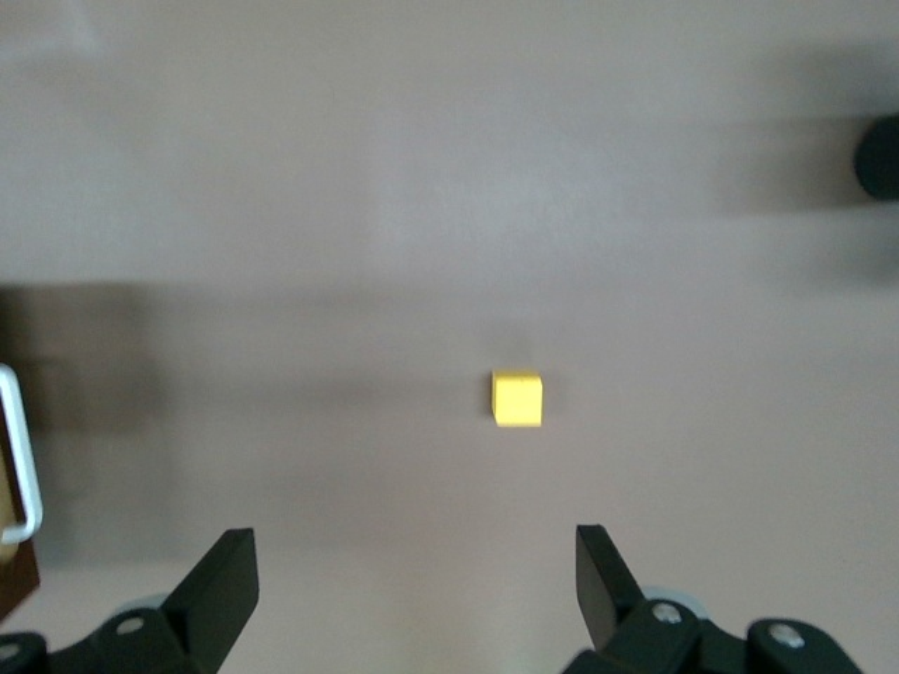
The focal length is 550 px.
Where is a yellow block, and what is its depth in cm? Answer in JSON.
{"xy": [516, 392], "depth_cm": 60.8}
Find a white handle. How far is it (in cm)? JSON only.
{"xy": [33, 518], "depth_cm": 52.5}
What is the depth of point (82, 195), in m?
0.607
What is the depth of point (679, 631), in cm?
9.9
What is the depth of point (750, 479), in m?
0.677
